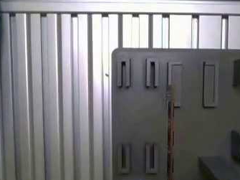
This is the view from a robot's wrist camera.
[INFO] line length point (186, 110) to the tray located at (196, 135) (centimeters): 3.6
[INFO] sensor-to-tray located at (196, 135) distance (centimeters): 36.6
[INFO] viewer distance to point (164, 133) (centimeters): 36.9
